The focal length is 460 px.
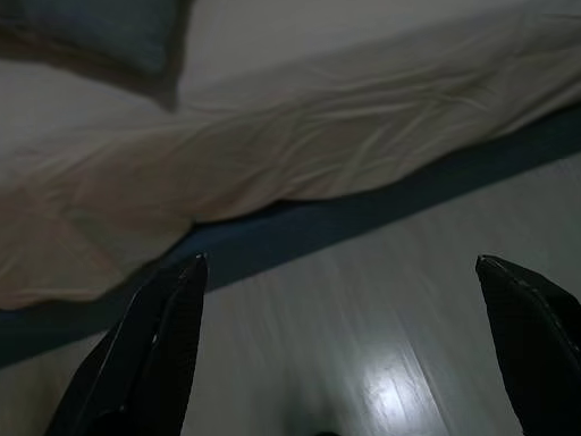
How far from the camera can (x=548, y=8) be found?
1.486ft

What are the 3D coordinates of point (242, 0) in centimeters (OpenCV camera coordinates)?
(-4.7, -21.3, 44.5)

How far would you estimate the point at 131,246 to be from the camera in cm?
55.7

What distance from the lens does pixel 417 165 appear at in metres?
0.581

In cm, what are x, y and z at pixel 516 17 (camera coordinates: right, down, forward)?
(22.9, -20.2, 45.2)

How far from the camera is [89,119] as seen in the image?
40.5cm

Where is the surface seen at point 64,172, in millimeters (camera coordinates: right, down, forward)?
(-209, -43, 430)

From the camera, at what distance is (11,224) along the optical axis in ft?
1.500

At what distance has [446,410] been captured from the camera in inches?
25.89

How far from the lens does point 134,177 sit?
0.464 metres

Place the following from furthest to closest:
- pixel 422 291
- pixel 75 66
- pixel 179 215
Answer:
1. pixel 422 291
2. pixel 179 215
3. pixel 75 66

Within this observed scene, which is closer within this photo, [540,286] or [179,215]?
[540,286]

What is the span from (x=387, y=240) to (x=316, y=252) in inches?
4.90

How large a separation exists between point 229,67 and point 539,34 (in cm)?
32.9

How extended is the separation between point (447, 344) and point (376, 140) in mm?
362

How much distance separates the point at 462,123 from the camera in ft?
1.781

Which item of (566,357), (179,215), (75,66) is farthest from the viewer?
(179,215)

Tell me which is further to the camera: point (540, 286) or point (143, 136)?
point (143, 136)

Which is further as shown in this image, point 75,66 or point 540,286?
point 75,66

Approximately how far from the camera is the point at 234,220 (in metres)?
0.628

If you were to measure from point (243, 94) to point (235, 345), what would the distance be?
0.445 meters

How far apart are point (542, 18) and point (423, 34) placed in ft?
0.440
